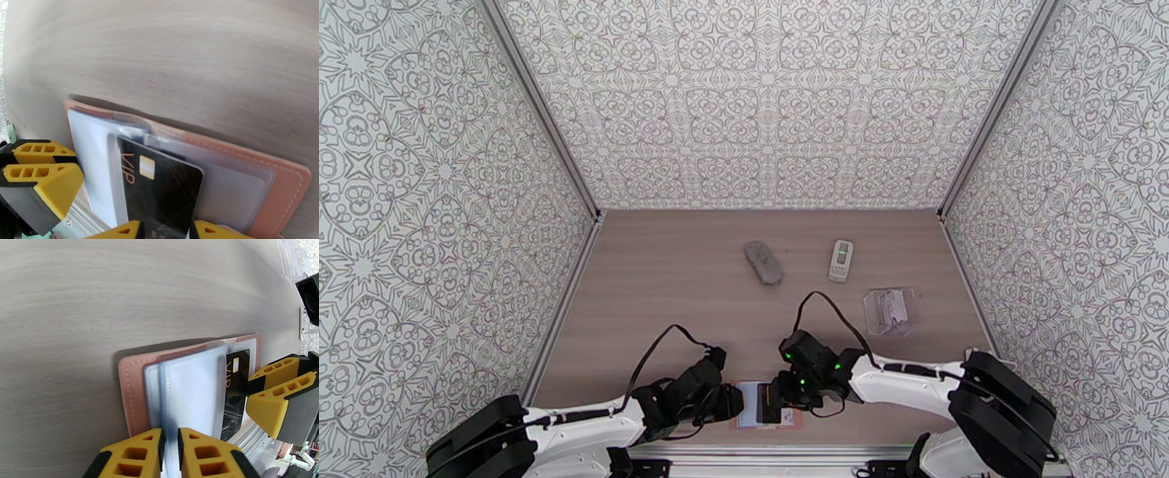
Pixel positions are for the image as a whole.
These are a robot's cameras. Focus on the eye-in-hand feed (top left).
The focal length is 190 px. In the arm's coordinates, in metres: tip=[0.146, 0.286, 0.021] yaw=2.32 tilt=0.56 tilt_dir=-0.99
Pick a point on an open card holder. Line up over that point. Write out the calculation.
Open card holder: pixel (277, 175)
Going straight down, the gripper lands at: (177, 227)
Gap right in the image: about 0.040 m
Gap up in the image: about 0.040 m
Image right, in the arm's axes = (cos(yaw), sin(yaw)) = (cos(2.32), sin(2.32)) = (-0.681, 0.732)
Image up, in the arm's axes = (-sin(yaw), cos(yaw)) = (-0.732, -0.681)
Move = gap right * image right + gap up * image up = 0.040 * (-0.681, 0.732) + 0.040 * (-0.732, -0.681) = (-0.057, 0.002) m
Target = tip + move = (0.146, 0.286) + (-0.057, 0.002) = (0.089, 0.288) m
Distance to move = sqrt((-0.057)^2 + 0.002^2) = 0.057 m
Already lined up (within 0.02 m)? 0.057 >= 0.02, so no
